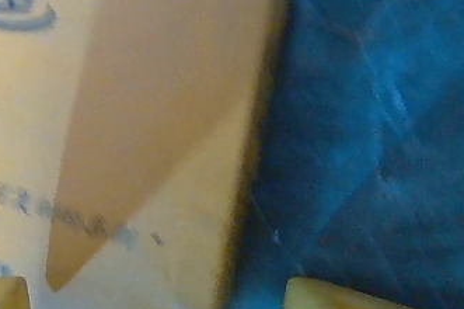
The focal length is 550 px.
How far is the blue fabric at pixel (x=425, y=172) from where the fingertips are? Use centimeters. 4.8 cm
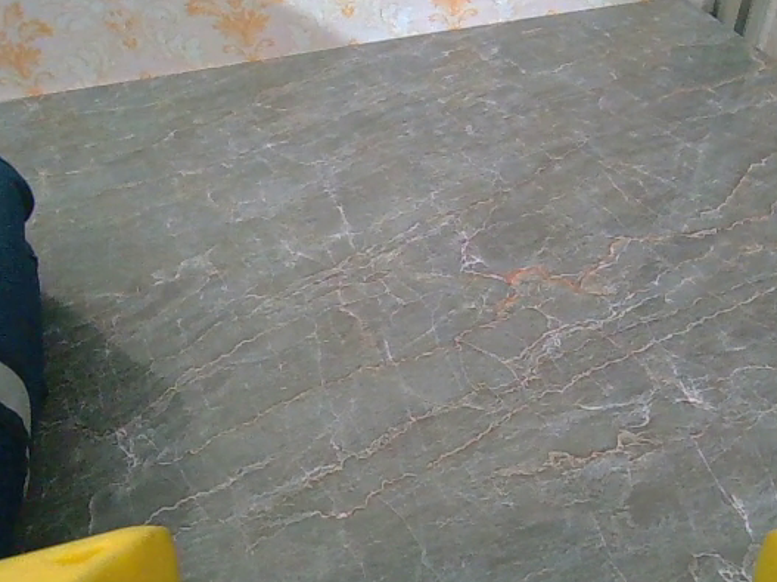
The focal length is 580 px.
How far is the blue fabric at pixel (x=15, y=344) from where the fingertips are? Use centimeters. 13.7 cm
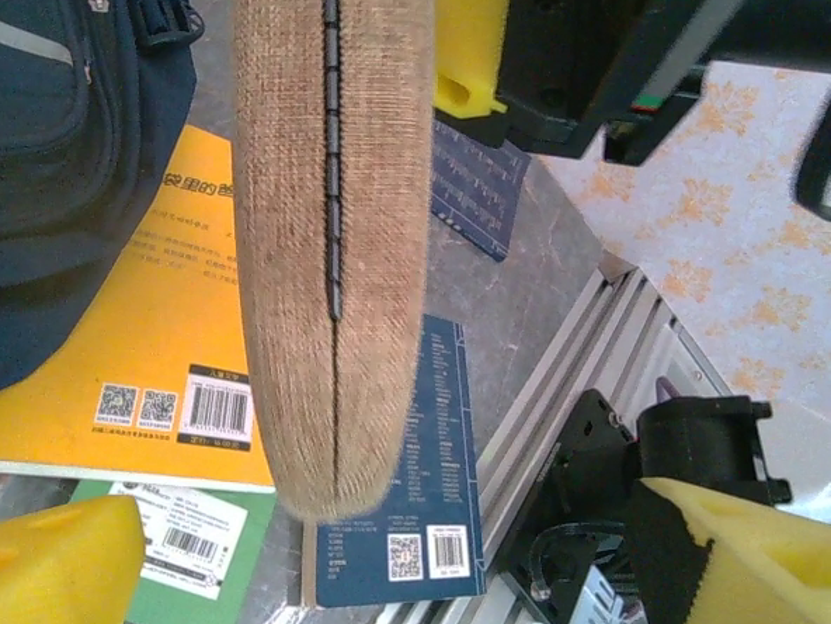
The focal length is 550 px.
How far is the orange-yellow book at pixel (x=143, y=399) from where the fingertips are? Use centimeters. 18.8 cm
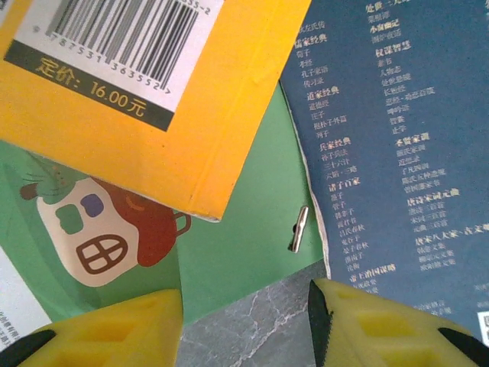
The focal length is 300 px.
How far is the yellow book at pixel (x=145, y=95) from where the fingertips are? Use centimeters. 6.5 cm
